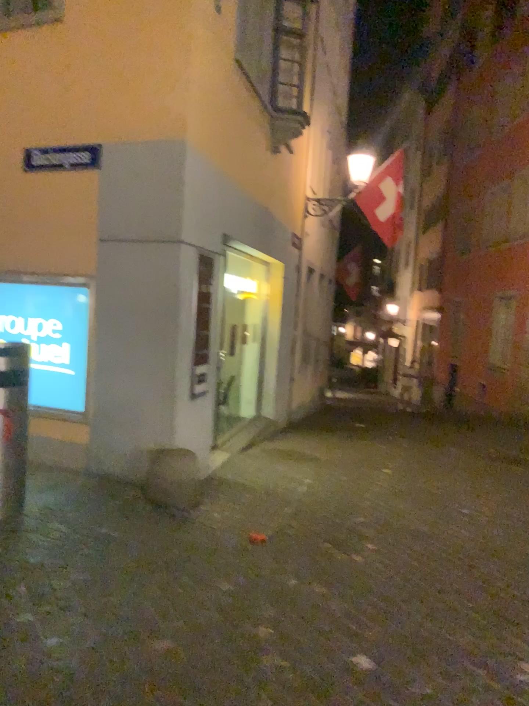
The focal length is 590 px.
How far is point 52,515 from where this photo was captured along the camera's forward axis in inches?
164

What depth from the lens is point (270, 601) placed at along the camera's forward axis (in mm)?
3246

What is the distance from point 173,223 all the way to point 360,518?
9.31 ft

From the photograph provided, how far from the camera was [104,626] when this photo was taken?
2865mm

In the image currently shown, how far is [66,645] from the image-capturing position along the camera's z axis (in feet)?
8.81

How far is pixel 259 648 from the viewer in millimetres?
2775

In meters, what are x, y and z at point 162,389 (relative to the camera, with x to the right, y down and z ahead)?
(-0.84, 0.36, 4.89)

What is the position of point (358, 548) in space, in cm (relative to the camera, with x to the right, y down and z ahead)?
(66, 143, 413)

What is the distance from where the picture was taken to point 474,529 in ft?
15.4

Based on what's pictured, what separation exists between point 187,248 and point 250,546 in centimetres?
238

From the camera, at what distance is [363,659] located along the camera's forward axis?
2.74 metres

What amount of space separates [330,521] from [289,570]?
3.47 ft

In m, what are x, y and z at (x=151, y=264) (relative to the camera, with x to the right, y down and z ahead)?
(-0.93, -0.67, 4.90)

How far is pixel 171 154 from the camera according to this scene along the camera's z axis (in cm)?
481

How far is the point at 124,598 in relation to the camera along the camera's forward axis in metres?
3.15

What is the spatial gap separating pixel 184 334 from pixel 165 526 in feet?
4.98

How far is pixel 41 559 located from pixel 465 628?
7.98ft
